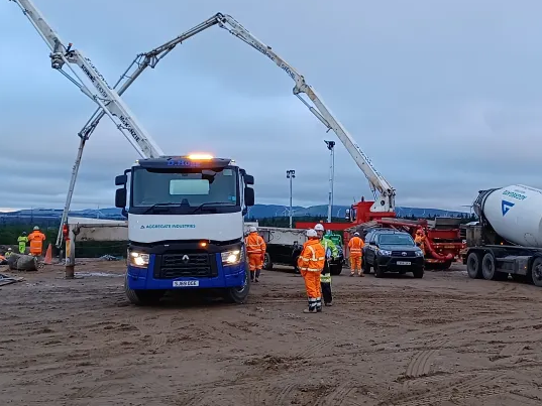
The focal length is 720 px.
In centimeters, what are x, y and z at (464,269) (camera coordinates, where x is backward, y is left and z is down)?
(-3138, -865, 299)

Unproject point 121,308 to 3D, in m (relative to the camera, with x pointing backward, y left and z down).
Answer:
(-15.20, 3.01, 2.17)

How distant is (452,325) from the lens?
12.5 metres

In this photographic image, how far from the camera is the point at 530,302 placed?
16239 mm

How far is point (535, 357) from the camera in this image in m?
9.45

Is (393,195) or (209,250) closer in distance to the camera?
(209,250)

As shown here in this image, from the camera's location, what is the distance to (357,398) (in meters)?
7.43

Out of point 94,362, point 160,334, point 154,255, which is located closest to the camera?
point 94,362

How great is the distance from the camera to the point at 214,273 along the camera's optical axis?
14.2m

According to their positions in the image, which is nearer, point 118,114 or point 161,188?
point 161,188

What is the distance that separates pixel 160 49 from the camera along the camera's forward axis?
2870 cm

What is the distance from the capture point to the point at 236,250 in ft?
47.4

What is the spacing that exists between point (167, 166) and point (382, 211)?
1710 cm

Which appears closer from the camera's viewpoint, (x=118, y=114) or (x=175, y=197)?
(x=175, y=197)

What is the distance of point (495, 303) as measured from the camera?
16.0 metres

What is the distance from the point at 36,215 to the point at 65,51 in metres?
47.8

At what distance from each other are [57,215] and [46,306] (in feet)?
98.3

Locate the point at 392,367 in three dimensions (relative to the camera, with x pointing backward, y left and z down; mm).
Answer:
(-8943, -1525, 2078)

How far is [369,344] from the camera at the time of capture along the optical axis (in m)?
10.7

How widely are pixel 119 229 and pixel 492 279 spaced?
39.7ft

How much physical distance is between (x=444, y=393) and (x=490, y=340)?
3756 millimetres

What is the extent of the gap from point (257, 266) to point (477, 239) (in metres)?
8.95

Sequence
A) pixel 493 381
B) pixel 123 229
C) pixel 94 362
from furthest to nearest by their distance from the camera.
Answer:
pixel 123 229 > pixel 94 362 > pixel 493 381
